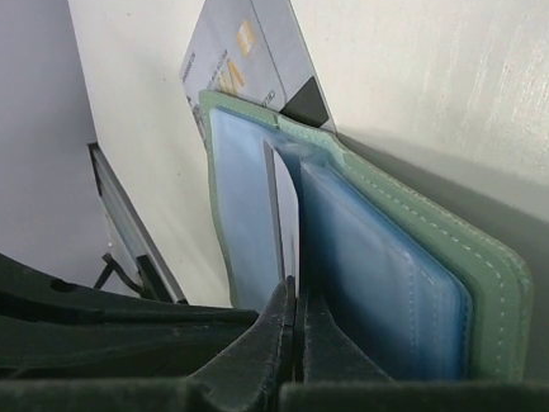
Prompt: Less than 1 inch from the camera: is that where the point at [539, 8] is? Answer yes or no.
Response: no

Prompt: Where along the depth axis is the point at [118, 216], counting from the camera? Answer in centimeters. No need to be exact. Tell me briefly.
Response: The depth of the point at [118, 216] is 56 centimeters.

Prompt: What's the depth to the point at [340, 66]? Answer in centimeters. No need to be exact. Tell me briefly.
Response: From the viewpoint of this photo, the point at [340, 66] is 12 centimeters away.

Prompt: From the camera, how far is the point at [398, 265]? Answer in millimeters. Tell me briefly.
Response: Looking through the camera, the point at [398, 265] is about 99 millimeters away.

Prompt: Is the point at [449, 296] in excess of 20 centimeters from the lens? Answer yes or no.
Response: no

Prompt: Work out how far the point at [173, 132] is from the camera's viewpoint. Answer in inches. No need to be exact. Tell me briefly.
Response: From the viewpoint of this photo, the point at [173, 132] is 11 inches away.

